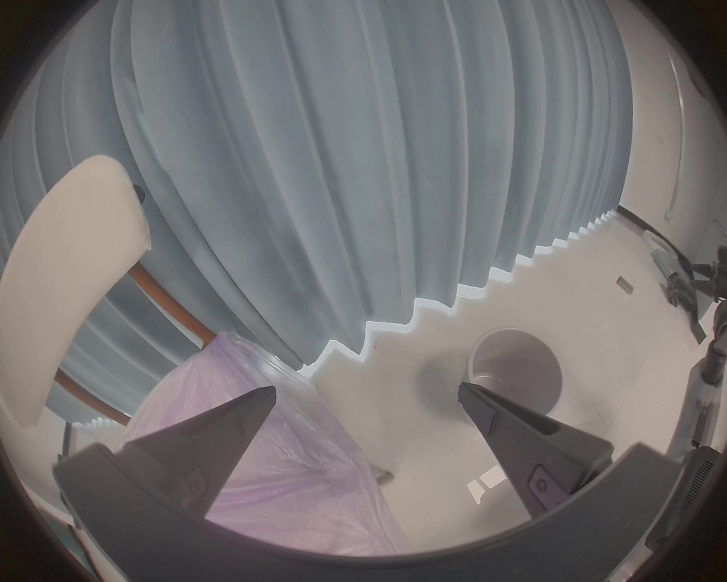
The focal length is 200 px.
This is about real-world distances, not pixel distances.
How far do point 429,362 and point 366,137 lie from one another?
645mm

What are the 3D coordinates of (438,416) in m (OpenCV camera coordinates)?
(0.217, 0.363, 0.490)

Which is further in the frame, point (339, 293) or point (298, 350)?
point (298, 350)

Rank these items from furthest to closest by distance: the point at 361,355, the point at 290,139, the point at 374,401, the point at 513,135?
the point at 361,355 > the point at 374,401 > the point at 513,135 > the point at 290,139

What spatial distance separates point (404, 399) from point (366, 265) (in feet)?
1.395

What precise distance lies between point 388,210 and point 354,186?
0.301 feet

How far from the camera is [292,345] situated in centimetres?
59.0

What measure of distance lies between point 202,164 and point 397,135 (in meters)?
0.408

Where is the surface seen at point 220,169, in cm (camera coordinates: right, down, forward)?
(-27.0, -23.3, 28.2)

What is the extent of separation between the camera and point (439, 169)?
1.357ft

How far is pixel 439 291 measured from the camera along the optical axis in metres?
0.705

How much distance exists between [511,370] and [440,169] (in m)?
0.569

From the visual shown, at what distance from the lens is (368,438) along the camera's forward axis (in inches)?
19.14

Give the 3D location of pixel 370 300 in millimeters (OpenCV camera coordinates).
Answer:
(24, 30, 666)

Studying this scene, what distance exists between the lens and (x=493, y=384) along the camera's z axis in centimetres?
49.5

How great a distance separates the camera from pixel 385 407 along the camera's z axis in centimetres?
54.5

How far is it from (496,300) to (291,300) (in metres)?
0.770

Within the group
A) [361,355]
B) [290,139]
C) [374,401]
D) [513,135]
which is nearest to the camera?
[290,139]

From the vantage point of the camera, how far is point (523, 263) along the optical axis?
2.650 ft

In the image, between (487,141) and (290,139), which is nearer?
(290,139)

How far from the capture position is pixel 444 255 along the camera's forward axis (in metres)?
0.584

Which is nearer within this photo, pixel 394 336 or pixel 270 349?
pixel 270 349

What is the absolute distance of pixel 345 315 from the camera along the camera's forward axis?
21.26 inches
